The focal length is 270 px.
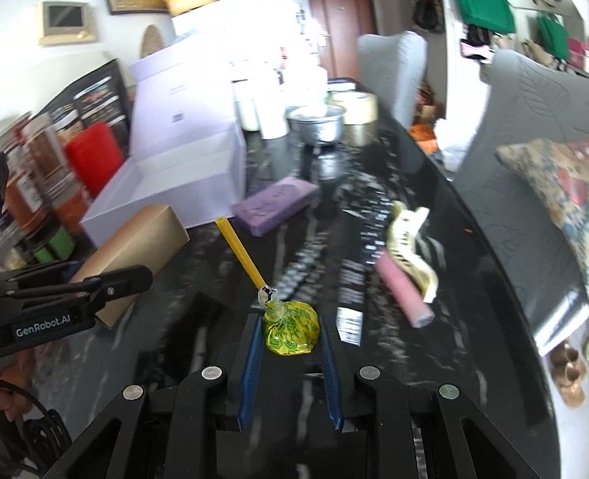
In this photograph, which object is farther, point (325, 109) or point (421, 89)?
point (421, 89)

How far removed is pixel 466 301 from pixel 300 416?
0.496 ft

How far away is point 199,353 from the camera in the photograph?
0.181 m

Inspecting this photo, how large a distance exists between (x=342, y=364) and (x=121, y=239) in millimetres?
172

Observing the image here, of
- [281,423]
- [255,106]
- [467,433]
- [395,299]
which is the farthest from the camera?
[255,106]

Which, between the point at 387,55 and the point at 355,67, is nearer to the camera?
the point at 387,55

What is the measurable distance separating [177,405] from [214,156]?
1.486 feet

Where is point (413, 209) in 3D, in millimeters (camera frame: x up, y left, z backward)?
(34, -129, -266)

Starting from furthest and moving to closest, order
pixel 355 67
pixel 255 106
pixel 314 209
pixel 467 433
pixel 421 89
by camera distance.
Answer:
pixel 355 67 > pixel 421 89 > pixel 255 106 > pixel 314 209 > pixel 467 433

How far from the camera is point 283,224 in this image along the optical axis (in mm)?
278

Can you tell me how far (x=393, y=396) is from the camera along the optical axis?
6.0 centimetres

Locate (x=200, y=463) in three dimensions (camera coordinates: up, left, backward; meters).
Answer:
(-0.047, 0.020, -0.038)

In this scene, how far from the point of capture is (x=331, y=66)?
10.496ft

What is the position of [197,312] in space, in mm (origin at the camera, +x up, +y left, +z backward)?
(-62, 84, -211)

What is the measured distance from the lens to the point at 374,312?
7.32 inches

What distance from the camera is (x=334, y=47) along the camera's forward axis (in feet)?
9.834

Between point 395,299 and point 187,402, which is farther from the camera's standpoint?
point 395,299

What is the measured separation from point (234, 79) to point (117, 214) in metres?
0.349

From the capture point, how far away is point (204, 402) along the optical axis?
0.060 meters

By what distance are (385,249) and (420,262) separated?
0.034 metres

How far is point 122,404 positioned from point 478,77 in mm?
2232

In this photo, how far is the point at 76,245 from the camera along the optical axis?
1.101 ft

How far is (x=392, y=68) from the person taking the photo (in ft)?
1.800
